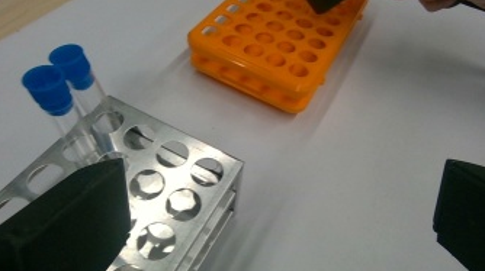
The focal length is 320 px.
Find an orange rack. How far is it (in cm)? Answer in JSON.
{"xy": [266, 45], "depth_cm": 28.7}
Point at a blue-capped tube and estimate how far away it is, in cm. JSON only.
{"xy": [44, 81], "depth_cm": 14.0}
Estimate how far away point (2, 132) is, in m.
0.26
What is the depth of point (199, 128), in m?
0.29
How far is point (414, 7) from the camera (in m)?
0.44
